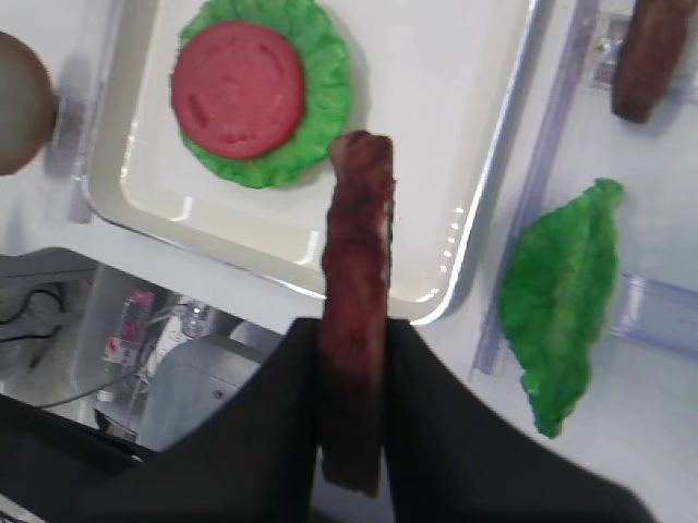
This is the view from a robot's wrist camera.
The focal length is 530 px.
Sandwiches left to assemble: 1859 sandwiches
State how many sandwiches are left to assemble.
There are 1859 sandwiches left to assemble.
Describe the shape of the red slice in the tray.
Round, like a disc
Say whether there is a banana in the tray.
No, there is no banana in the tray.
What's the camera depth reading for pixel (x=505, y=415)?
0.303 m.
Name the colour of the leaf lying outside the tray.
Bright green
